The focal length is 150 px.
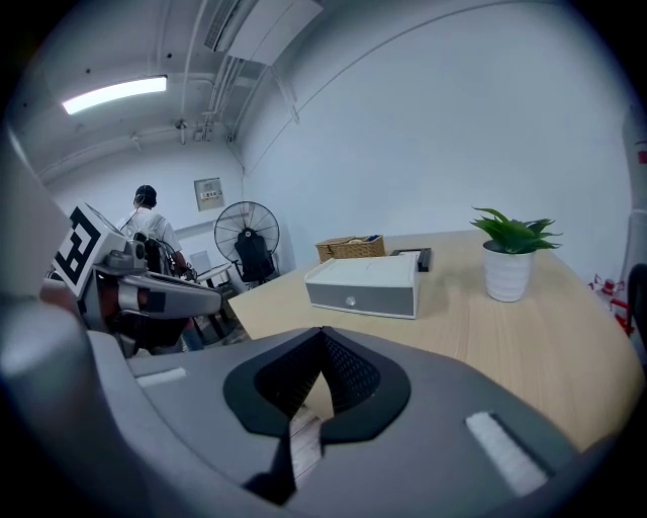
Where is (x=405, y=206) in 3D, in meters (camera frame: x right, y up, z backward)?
(0.517, 0.301, -0.879)

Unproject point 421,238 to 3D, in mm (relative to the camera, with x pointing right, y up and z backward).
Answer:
(532, 89, -755)

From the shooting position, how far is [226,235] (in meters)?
2.109

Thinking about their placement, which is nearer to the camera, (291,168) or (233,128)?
(291,168)

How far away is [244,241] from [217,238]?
496 mm

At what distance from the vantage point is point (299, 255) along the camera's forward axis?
193.3 cm

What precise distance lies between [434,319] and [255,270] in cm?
233.0

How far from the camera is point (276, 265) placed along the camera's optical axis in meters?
2.576

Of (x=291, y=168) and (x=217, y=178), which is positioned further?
(x=217, y=178)

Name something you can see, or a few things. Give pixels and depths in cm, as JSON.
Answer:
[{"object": "box", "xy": [364, 284], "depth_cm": 27.7}]

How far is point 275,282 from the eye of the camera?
63.4 centimetres

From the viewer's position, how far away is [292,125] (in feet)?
4.274

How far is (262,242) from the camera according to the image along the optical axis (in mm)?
2188

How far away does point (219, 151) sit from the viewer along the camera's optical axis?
2180 mm

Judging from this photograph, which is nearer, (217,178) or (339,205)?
(339,205)

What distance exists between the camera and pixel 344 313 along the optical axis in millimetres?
317

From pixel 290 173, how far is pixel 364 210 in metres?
0.996

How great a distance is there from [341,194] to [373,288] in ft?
3.570
